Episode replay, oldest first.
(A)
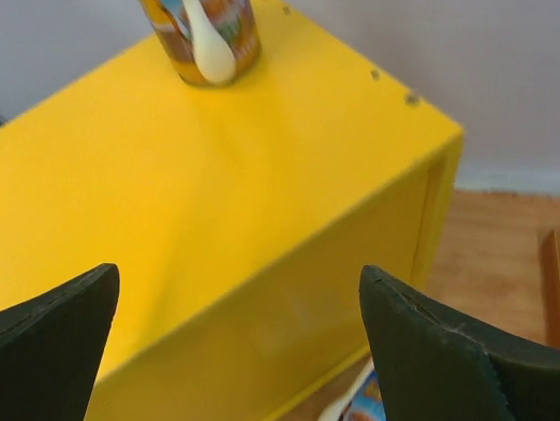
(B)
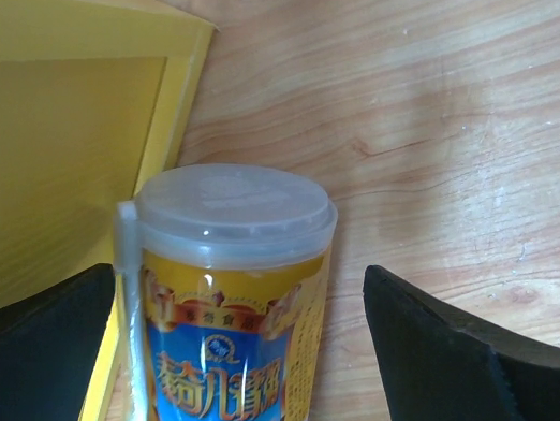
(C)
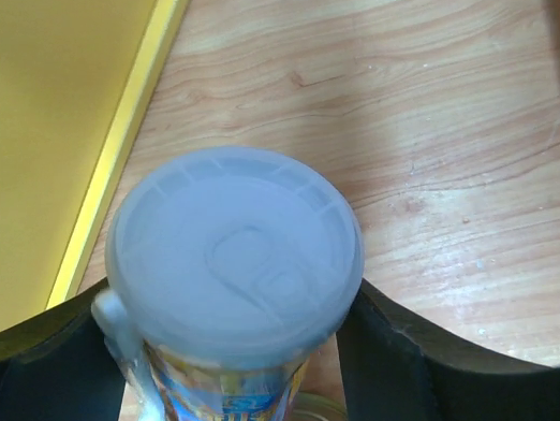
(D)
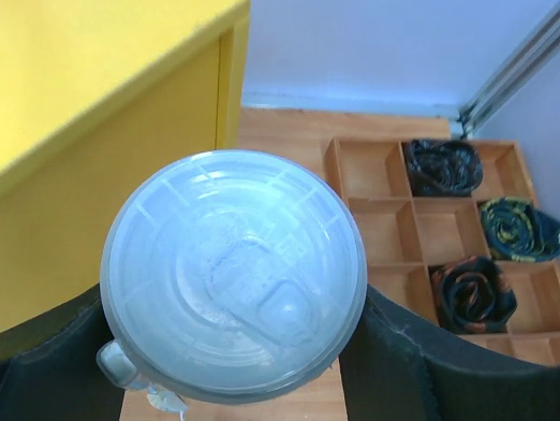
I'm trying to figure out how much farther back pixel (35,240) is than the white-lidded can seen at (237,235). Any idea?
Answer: 9.5 centimeters
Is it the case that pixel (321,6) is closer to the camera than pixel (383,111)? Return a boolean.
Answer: True
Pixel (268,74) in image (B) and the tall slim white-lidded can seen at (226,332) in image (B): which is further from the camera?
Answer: Pixel (268,74) in image (B)
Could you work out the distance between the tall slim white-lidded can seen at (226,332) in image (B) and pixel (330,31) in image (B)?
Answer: 10.5 centimeters
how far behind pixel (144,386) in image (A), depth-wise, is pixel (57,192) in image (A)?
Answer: 4.0 centimeters
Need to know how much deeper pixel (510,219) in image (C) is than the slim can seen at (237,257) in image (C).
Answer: 9.6 centimeters
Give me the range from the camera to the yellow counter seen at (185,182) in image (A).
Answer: 25.4 centimeters
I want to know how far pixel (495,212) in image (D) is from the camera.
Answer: 53.3 centimeters
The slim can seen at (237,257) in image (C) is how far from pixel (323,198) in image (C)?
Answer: 2.9 centimeters
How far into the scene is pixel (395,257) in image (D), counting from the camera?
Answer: 53.9 centimeters
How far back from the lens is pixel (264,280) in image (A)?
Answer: 22.3 centimeters
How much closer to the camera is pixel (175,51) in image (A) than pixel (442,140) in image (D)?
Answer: 27.3 centimeters
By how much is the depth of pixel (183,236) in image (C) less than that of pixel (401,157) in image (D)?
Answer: 44.0 centimeters
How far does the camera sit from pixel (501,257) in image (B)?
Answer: 15.9 centimeters
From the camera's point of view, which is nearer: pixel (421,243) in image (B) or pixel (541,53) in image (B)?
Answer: Pixel (541,53) in image (B)
